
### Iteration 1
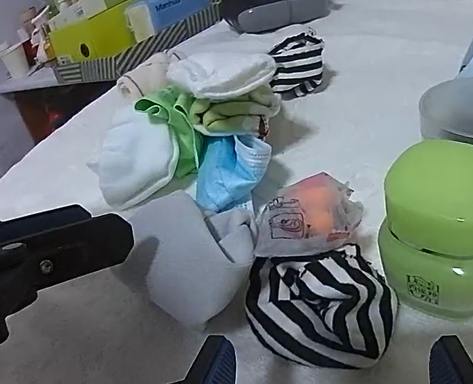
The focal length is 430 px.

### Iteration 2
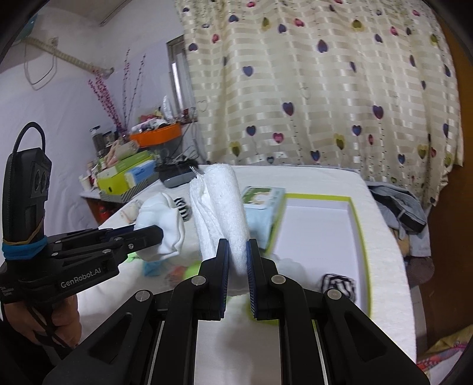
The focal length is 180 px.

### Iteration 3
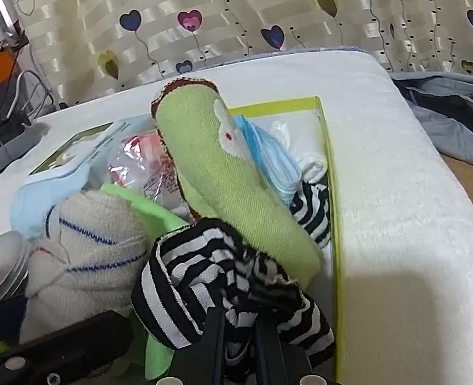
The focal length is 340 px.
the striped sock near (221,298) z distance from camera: 11.2 cm
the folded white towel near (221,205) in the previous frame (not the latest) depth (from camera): 13.1 cm
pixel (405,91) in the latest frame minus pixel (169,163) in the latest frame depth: 37.8 cm
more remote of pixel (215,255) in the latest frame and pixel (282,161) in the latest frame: pixel (282,161) in the latest frame
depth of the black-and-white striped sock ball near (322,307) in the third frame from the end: 15.2 cm
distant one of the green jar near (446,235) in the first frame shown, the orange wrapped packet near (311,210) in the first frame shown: the orange wrapped packet
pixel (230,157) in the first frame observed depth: 25.5 cm
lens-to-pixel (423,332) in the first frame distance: 15.5 cm
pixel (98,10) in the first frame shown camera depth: 62.1 cm
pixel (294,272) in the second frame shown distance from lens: 19.5 cm
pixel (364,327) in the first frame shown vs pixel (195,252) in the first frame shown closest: pixel (364,327) in the first frame shown
